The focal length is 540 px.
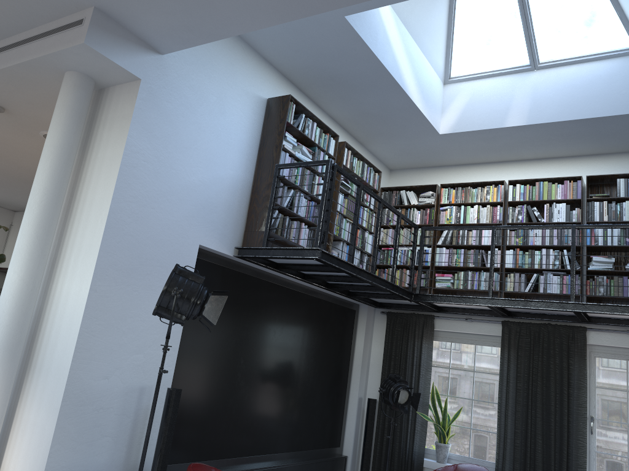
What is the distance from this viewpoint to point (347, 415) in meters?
7.20

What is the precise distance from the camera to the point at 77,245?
4099 millimetres

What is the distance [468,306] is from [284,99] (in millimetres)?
3459

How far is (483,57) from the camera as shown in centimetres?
660

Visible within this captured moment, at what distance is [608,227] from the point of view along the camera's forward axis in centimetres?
561

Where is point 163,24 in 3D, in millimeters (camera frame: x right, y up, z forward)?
(-1135, 1418, 4079)

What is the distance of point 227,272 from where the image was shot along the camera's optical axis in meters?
5.28

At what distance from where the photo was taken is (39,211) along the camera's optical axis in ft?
13.2

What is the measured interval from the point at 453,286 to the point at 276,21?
4482mm

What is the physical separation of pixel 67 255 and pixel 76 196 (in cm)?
49

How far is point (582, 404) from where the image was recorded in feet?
19.7

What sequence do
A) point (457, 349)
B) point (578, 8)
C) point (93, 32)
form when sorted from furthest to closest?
point (457, 349) > point (578, 8) > point (93, 32)

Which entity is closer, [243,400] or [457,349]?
[243,400]

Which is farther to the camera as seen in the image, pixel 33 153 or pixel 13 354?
pixel 33 153

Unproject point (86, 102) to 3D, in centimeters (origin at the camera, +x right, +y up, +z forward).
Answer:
(-183, 89, 436)

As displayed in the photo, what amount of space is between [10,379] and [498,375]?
5373 mm

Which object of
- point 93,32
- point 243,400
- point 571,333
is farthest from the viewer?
point 571,333

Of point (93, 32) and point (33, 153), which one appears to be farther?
point (33, 153)

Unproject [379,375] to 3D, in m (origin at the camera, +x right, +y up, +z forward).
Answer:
(0.88, -2.21, 7.41)

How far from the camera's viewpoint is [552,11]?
5.91 meters

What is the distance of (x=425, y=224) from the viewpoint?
24.3 ft

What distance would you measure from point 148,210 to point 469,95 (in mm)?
4310

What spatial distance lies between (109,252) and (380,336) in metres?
4.53
